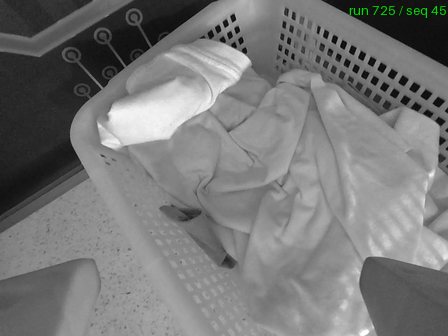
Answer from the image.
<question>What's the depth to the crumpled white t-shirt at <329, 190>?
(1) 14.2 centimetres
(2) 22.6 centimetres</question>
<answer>(2)</answer>
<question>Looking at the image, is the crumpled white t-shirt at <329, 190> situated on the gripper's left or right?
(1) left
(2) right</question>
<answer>(2)</answer>
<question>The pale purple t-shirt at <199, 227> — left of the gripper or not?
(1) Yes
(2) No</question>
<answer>(1)</answer>
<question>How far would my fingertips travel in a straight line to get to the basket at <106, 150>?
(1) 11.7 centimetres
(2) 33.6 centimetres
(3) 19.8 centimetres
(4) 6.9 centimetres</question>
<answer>(3)</answer>
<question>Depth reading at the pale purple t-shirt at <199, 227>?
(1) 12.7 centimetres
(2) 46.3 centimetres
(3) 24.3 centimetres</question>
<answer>(3)</answer>
